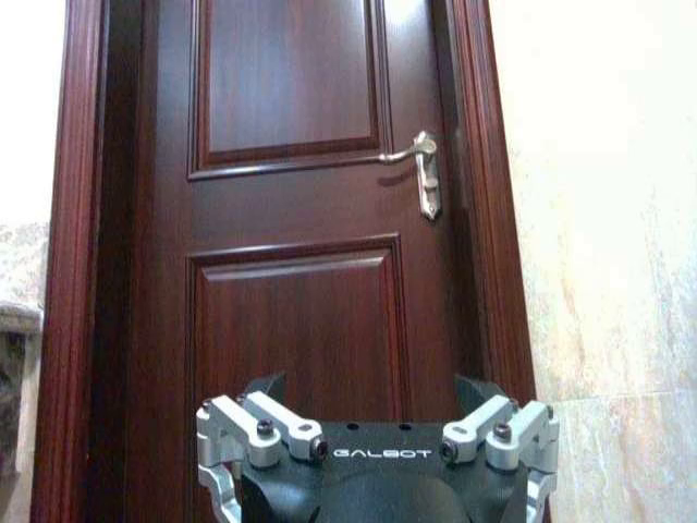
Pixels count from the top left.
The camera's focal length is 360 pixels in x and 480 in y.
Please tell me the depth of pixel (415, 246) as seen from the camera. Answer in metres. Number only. 0.743
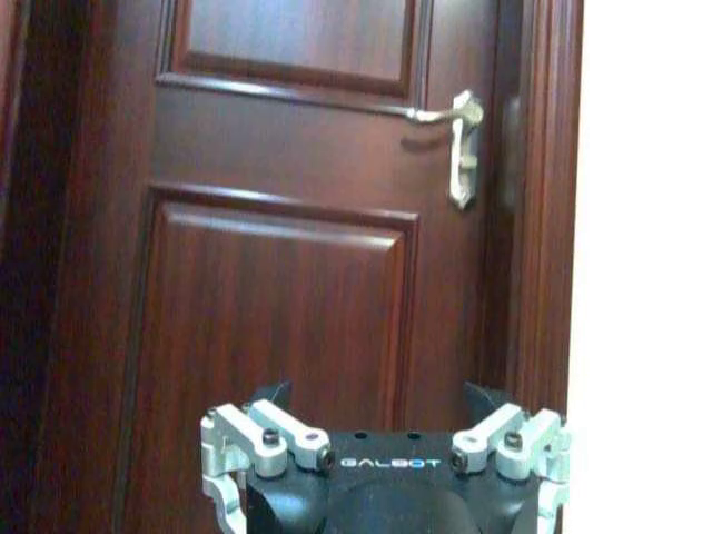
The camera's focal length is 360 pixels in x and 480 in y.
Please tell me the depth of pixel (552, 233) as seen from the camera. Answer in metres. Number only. 0.494
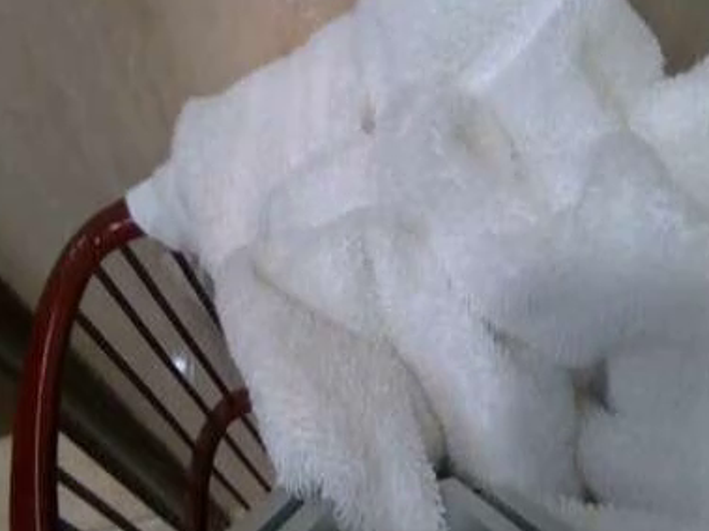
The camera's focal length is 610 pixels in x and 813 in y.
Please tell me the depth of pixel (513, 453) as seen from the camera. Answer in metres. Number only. 0.173
